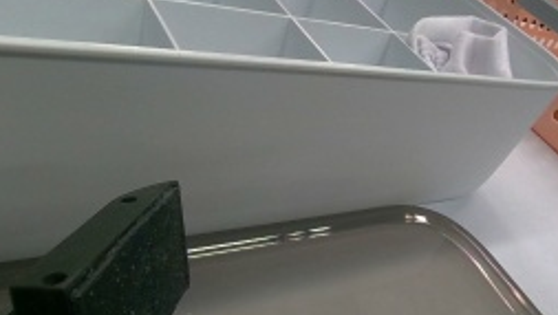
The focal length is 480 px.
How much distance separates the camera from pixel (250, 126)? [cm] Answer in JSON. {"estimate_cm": 14.4}
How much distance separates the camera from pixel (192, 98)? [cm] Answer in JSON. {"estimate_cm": 12.8}
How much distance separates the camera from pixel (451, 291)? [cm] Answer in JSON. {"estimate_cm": 18.7}
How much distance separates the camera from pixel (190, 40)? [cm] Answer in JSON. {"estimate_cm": 20.6}
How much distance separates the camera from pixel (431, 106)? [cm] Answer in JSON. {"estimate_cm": 17.2}
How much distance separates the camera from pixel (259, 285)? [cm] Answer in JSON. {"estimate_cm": 16.5}
